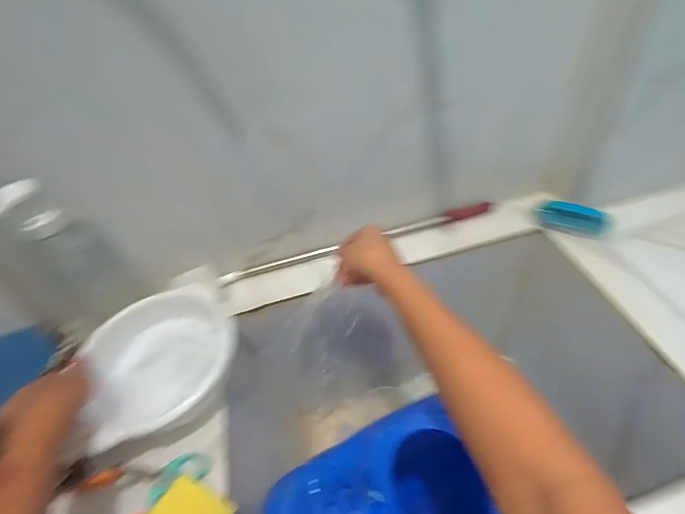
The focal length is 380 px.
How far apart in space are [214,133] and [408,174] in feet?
1.024

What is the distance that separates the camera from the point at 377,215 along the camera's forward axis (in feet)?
2.213

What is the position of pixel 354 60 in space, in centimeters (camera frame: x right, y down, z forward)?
(1.7, -28.5, 54.1)

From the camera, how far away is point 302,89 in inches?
21.72

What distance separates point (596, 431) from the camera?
24.81 inches

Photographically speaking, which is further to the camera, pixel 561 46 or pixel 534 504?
pixel 561 46

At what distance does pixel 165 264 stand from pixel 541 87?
2.087 ft

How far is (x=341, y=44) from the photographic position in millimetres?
532

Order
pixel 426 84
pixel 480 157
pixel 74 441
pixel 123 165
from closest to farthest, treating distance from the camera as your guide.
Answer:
pixel 74 441 → pixel 123 165 → pixel 426 84 → pixel 480 157

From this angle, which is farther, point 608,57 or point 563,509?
point 608,57

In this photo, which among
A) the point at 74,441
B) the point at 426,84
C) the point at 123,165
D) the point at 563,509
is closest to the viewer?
the point at 563,509

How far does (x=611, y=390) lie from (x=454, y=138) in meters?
0.482

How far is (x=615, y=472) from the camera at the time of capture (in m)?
0.606

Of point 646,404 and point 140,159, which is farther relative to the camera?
point 646,404

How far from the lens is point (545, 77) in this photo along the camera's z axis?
0.538 m

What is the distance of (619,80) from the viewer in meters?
0.522

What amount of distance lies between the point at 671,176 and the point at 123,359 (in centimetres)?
99.7

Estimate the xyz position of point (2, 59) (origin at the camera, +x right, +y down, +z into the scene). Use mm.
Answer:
(-380, -223, 444)

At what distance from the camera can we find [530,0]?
468mm

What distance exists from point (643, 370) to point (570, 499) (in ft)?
1.596

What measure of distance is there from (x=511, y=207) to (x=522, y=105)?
0.188m

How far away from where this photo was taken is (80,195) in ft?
1.576

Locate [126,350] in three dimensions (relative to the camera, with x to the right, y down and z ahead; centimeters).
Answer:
(-31.1, 13.4, 58.4)
